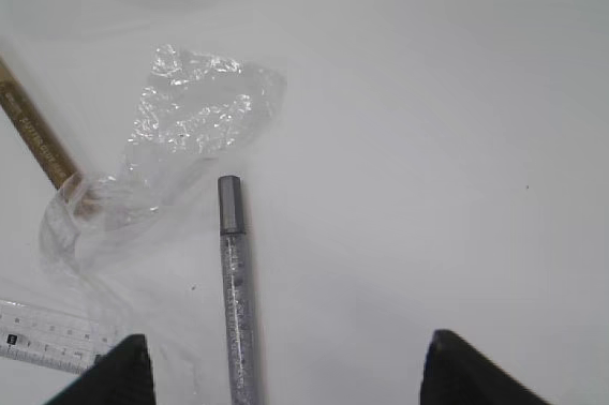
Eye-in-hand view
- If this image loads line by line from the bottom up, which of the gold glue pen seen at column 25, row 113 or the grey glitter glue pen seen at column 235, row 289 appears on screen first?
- the grey glitter glue pen
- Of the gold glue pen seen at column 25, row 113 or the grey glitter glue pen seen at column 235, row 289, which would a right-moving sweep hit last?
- the grey glitter glue pen
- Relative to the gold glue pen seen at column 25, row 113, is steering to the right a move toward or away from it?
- away from
